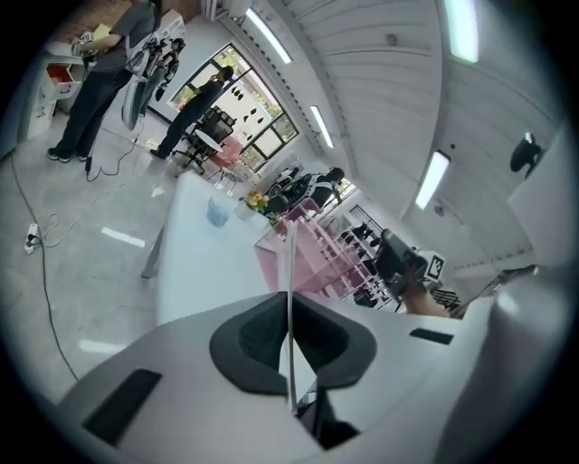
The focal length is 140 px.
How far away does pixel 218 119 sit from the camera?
196.9 centimetres

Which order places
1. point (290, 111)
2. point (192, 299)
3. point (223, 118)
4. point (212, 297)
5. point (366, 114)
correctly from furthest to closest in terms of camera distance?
point (290, 111)
point (223, 118)
point (366, 114)
point (212, 297)
point (192, 299)

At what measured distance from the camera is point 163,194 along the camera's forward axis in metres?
1.232

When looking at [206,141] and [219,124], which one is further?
[219,124]

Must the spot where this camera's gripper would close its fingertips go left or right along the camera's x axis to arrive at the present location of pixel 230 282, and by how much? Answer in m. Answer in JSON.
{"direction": "left", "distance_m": 0.156}

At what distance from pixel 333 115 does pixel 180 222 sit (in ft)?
10.768

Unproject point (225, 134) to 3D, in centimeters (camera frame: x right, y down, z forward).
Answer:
(-120.6, -181.2, 218.9)

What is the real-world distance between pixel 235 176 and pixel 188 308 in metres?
2.112

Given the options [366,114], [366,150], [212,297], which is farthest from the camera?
[366,150]

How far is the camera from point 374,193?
11.769ft

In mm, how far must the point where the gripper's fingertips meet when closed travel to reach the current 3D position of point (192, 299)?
240

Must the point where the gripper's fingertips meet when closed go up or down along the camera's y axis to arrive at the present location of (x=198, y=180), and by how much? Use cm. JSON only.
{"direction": "up", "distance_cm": 25.8}

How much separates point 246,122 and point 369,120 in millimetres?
3435

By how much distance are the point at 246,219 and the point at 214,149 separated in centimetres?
167.6

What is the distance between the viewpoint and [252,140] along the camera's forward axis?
13.017 ft

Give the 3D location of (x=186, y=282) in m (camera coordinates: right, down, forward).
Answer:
(-0.208, 0.111, 0.231)

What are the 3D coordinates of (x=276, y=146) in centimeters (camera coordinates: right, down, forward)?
(-42.7, -295.5, 446.2)

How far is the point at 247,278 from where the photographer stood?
0.372 metres

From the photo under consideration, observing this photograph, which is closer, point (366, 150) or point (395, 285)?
point (395, 285)

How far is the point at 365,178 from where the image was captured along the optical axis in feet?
11.937

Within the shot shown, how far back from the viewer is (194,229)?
13.20 inches

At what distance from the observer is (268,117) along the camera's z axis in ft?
11.789

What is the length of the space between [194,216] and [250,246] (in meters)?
0.216

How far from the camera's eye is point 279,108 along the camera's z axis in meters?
3.490

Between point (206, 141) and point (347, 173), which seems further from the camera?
point (347, 173)

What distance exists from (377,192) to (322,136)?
250.5 centimetres

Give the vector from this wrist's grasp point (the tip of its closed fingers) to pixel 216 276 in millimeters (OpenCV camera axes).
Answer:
(-182, 65, 189)
